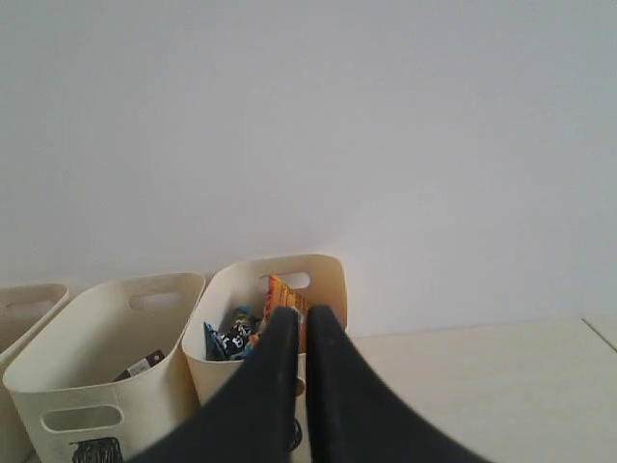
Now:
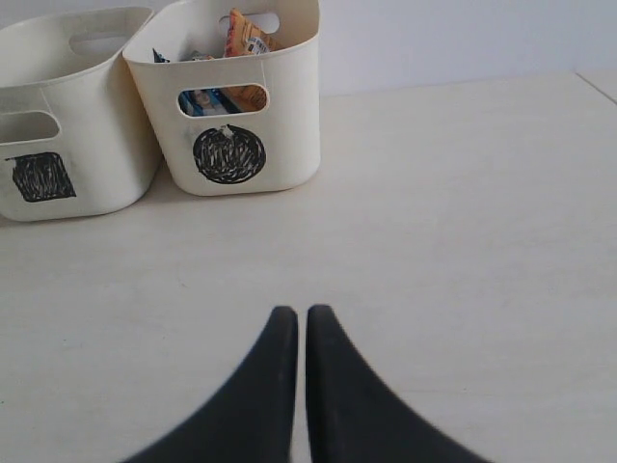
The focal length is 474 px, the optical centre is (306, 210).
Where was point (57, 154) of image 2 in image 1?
[116, 439]
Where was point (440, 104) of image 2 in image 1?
[459, 351]
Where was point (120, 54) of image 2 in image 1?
[180, 345]
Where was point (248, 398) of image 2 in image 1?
on the gripper
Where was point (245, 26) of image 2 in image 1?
[282, 293]
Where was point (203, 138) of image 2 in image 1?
hidden
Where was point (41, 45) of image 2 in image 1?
[105, 306]
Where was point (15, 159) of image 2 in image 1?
[78, 443]
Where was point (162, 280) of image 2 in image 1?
out of view
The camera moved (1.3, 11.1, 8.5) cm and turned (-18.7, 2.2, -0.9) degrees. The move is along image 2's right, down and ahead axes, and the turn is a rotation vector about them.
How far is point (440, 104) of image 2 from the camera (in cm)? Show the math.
Match in image 1: (459, 351)
Lens distortion: small
Without the rotation = (459, 351) rotated by (18.7, -2.2, 0.9) degrees = (432, 194)
Parallax in y = 194 - 104 = 90 px
Pixels from centre = 194 - 210 = -16 px
Depth = (focal length * move down - pixels from centre * move ahead) / parallax = (474 * 11.1 - (-16) * 8.5) / 90 = (5261.4 - (-136)) / 90 = 5397.4 / 90 = 60.0 cm
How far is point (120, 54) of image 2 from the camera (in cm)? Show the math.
Match in image 1: (180, 345)
Lens distortion: small
Without the rotation = (180, 345) rotated by (18.7, -2.2, 0.9) degrees = (164, 185)
Parallax in y = 185 - 54 = 131 px
Pixels from centre = 185 - 210 = -25 px
Depth = (focal length * move down - pixels from centre * move ahead) / parallax = (474 * 11.1 - (-25) * 8.5) / 131 = (5261.4 - (-212.5)) / 131 = 5473.9 / 131 = 41.8 cm
